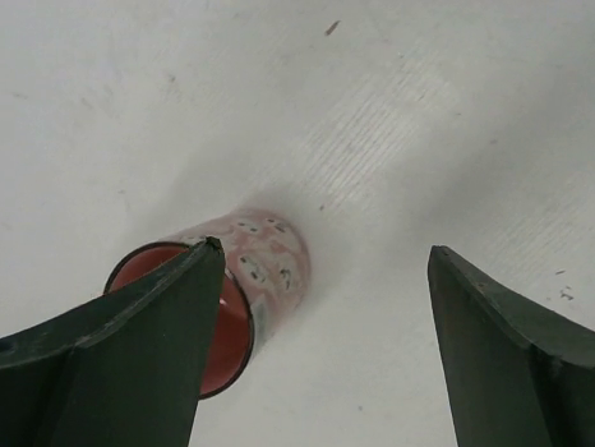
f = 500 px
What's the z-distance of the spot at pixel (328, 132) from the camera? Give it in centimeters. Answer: Maybe 34.4 centimeters.
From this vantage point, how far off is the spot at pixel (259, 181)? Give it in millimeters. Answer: Around 364 millimeters.
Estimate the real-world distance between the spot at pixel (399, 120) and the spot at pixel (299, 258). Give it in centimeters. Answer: The distance is about 11.4 centimeters.
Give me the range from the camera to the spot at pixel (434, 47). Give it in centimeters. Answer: Roughly 31.5 centimeters.
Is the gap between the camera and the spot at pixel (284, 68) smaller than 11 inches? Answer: No
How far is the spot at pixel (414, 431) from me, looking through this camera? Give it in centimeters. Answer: Its depth is about 36.5 centimeters.
